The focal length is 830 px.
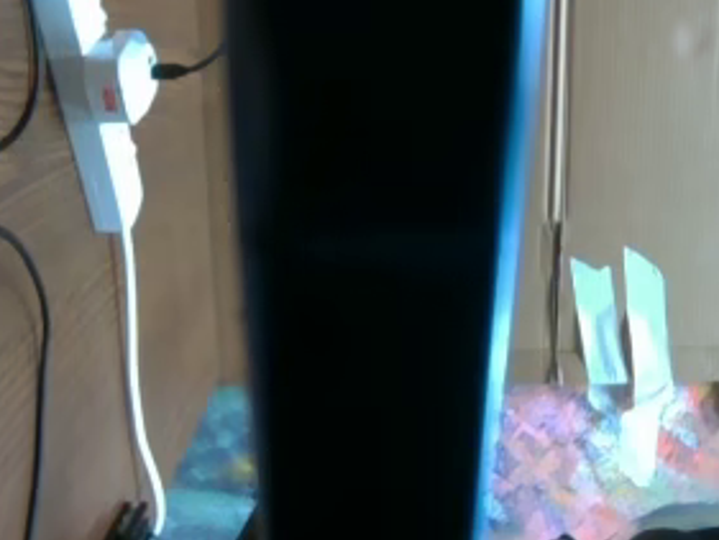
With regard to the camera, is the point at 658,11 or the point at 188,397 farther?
the point at 658,11

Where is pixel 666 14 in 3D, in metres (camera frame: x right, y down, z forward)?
(0.375, -0.313, 0.988)

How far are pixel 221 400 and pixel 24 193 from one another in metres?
0.62

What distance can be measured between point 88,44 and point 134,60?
31mm

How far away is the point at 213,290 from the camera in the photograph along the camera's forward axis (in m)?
1.05

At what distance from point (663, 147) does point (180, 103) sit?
1.961ft

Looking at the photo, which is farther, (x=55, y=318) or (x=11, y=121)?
(x=55, y=318)

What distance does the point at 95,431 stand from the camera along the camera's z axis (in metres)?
0.63

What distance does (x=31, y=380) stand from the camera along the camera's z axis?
518 mm

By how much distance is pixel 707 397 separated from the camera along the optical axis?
114.0cm

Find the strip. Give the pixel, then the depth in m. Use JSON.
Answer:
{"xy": [95, 88], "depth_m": 0.537}

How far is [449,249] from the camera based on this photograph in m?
0.05

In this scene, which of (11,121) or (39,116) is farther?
(39,116)

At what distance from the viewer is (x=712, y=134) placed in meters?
1.03

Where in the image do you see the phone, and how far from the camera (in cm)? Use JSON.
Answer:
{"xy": [385, 188], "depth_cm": 4.9}

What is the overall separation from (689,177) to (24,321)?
839mm

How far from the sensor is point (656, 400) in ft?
3.75

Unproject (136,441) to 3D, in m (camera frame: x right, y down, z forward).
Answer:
(-0.189, 0.145, 0.721)

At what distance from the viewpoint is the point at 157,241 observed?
0.80 meters
